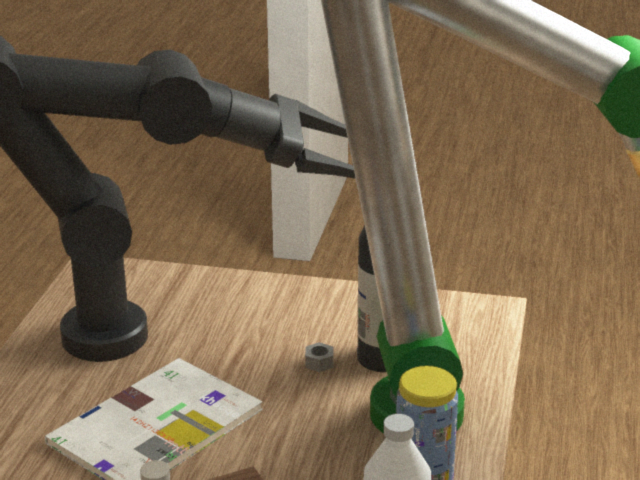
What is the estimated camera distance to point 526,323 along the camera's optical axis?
3.199 meters

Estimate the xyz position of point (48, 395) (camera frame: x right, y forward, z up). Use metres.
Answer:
(-0.360, 1.720, -0.206)

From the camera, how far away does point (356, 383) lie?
1.741 m

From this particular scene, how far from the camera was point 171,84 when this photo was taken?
1.614 meters

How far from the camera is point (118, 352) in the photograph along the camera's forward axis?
70.30 inches

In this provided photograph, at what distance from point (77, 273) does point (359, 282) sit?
1.255 ft

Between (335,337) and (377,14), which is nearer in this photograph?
(377,14)

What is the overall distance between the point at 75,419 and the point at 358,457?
1.195 ft

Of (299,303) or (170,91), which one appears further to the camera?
(299,303)

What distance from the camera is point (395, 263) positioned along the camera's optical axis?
152.3 centimetres

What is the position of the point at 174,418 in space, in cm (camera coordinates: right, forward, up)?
(-18.5, 165.2, -22.7)

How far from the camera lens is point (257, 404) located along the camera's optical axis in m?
1.678

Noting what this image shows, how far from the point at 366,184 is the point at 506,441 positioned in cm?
39.4

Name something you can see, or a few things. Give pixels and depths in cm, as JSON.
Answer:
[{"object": "book", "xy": [154, 422], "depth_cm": 164.5}]

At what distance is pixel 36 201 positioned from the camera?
3.801 meters

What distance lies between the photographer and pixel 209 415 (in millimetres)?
1657

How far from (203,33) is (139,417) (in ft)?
11.779

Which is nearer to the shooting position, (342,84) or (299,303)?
(342,84)
